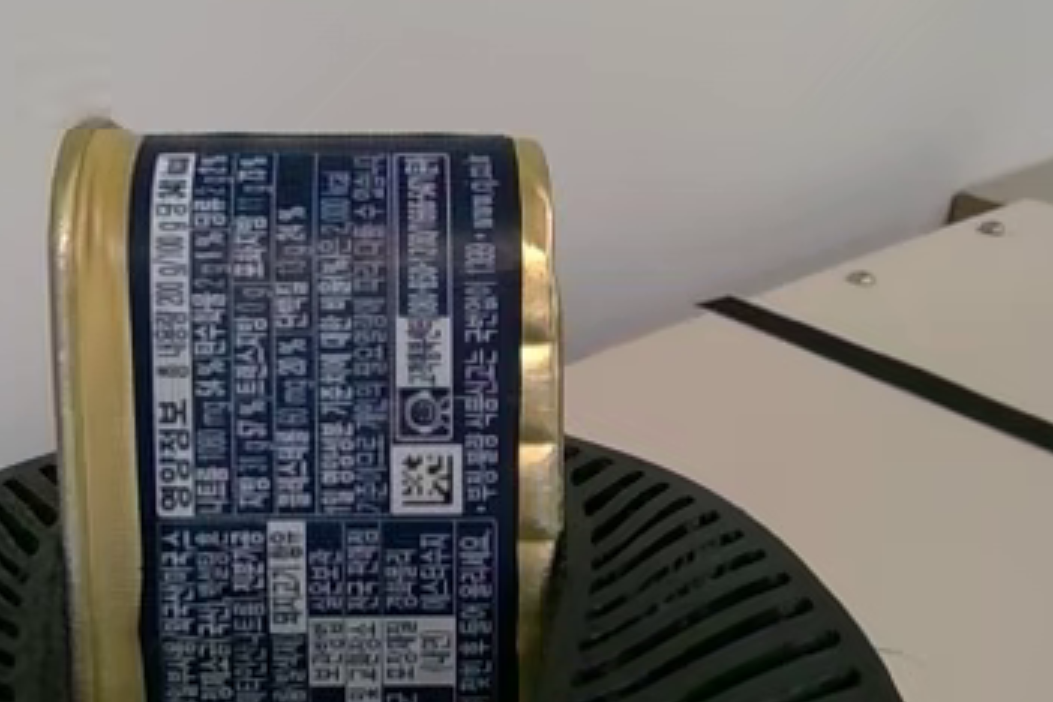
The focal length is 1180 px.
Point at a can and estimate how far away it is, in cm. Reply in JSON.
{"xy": [310, 322], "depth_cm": 10.4}
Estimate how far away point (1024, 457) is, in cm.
47.6
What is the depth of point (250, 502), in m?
0.10
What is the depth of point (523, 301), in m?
0.10
